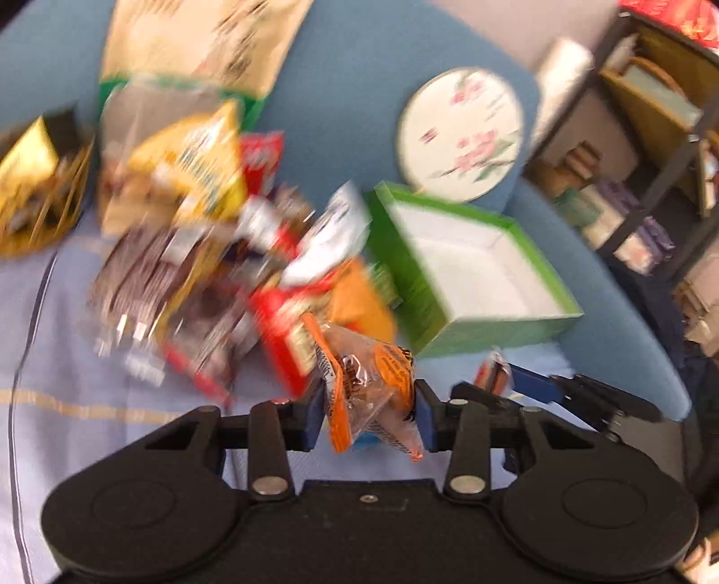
[INFO] the surface at (288, 197) → the surface at (300, 469) length: 26.8 cm.
[INFO] measured distance the surface at (175, 444) to the surface at (650, 395): 52.1 cm.
[INFO] depth to the surface at (300, 469): 20.2 cm.
